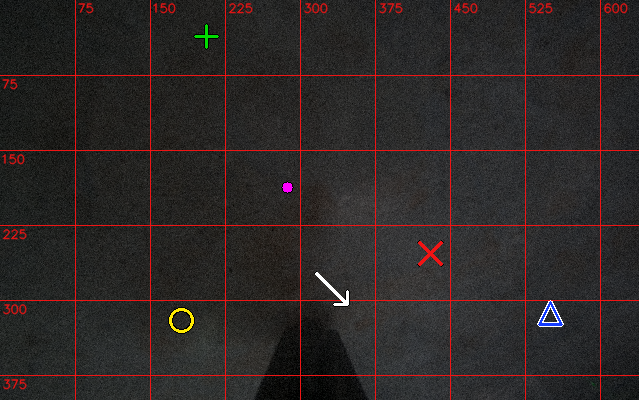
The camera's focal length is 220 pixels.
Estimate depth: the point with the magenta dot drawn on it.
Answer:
approximately 0.063 meters
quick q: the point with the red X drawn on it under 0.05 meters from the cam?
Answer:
no
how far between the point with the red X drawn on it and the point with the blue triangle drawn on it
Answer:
approximately 0.100 meters
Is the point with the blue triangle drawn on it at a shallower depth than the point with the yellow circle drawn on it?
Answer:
no
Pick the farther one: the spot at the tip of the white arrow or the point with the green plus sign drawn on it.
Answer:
the spot at the tip of the white arrow
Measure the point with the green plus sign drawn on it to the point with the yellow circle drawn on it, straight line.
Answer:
approximately 0.083 meters
